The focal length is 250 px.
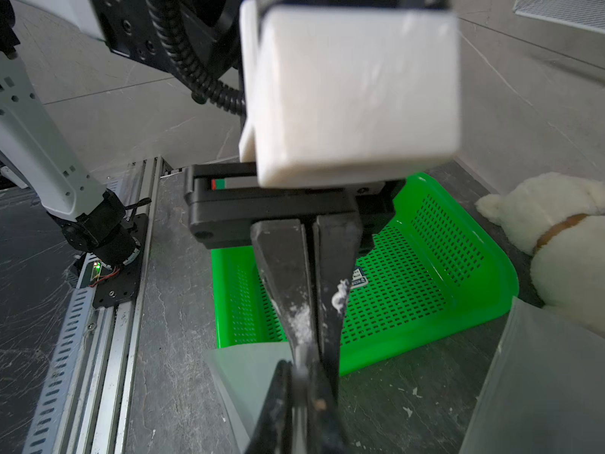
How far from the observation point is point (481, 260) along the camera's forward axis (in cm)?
34.9

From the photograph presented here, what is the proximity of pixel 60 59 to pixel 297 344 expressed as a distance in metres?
0.764

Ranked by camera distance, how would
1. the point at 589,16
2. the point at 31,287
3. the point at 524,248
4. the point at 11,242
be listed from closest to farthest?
the point at 589,16 < the point at 524,248 < the point at 31,287 < the point at 11,242

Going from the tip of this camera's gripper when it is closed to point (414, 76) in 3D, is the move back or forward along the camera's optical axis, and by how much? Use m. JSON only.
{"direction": "back", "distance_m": 0.048}

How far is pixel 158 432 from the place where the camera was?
326 mm

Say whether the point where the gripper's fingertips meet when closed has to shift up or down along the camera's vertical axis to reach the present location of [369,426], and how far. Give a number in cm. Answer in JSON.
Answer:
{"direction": "down", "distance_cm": 17.6}

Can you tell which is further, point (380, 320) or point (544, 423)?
point (380, 320)

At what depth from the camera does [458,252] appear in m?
0.387

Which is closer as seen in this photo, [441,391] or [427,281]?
[441,391]

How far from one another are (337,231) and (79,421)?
1.500 ft

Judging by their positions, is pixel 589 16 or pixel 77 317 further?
pixel 77 317

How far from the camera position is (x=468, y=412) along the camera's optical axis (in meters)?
0.309

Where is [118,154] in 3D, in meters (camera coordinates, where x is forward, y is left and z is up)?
(0.684, 0.493, 0.182)

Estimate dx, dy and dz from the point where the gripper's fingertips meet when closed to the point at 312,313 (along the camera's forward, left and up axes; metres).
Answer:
(0.007, -0.003, 0.018)

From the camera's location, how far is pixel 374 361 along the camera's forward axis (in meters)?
0.263

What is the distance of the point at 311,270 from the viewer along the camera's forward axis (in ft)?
0.351

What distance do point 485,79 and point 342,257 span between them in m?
0.617

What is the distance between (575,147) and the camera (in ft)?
1.307

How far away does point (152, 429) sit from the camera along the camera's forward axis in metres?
0.329

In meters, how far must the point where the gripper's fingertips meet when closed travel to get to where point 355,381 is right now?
0.291

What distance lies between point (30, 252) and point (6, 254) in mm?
51

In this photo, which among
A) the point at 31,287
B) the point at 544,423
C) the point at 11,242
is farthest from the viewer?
the point at 11,242

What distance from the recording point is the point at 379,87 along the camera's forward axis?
46 millimetres

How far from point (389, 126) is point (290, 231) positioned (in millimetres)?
64

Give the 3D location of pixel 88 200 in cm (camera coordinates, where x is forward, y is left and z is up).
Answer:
(38.3, 32.2, 3.7)

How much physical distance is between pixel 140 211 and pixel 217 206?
581 mm

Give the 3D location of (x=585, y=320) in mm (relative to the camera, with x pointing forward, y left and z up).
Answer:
(304, -341, -104)
